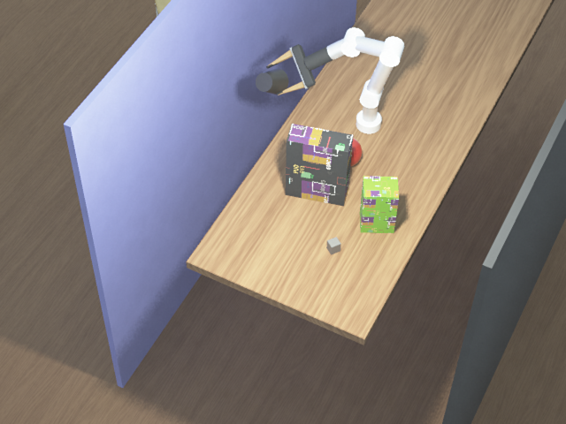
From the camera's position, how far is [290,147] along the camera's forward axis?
9.420 feet

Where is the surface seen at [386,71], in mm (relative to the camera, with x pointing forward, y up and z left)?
(2984, 369, -271)

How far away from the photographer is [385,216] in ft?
9.50

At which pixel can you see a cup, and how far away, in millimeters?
[272, 81], 3118 millimeters

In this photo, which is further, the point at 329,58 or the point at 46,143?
the point at 46,143

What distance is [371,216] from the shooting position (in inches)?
114.06

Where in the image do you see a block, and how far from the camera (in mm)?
(333, 246), 2881 mm

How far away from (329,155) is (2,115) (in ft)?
6.40

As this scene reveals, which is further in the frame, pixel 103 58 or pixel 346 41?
pixel 103 58

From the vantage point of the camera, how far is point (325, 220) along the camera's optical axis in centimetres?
297.5

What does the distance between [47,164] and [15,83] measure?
0.46 metres

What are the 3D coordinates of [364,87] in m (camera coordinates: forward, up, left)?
(3.081, 0.338, -0.222)

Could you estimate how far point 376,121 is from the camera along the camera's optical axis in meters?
3.15

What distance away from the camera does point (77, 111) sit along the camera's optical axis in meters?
2.70

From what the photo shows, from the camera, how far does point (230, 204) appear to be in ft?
9.86

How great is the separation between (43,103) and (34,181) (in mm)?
396

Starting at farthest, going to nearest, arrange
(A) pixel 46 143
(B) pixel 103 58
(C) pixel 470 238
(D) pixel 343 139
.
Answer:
(B) pixel 103 58 > (A) pixel 46 143 > (C) pixel 470 238 > (D) pixel 343 139

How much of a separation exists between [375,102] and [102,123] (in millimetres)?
749

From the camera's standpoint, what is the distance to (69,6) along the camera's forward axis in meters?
4.77
